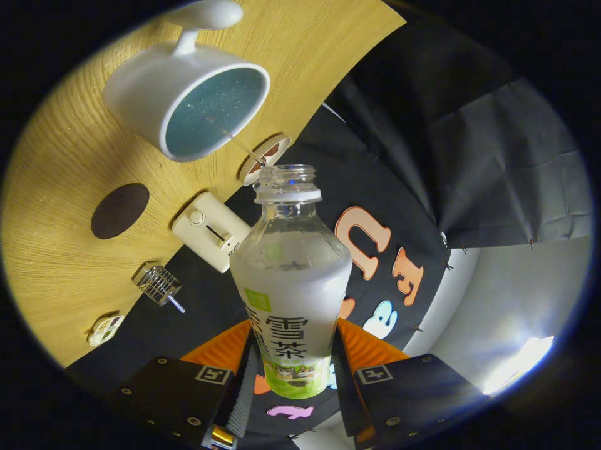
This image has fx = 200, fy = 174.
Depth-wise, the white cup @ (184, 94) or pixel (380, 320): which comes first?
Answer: Looks like the white cup @ (184, 94).
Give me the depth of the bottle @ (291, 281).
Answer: 7.7cm or so.
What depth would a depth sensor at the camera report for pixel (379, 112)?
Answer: Pixel (379, 112) sits about 76.9cm away.
